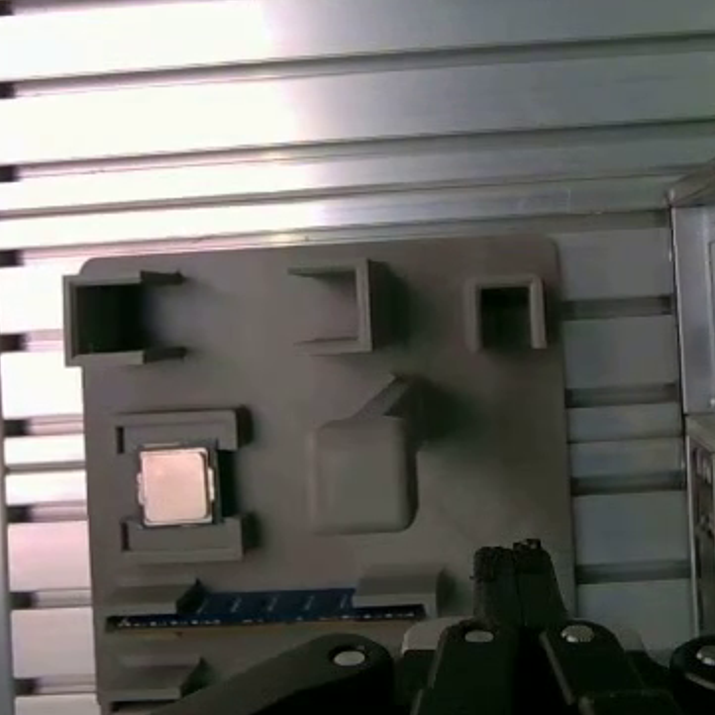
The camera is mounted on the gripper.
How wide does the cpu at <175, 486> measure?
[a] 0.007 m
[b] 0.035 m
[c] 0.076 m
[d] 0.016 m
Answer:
b
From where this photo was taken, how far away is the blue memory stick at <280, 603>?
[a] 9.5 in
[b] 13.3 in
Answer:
b
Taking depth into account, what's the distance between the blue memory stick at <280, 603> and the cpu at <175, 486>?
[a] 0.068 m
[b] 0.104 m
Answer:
a
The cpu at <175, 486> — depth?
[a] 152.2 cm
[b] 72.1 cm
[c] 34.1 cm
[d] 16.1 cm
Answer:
c
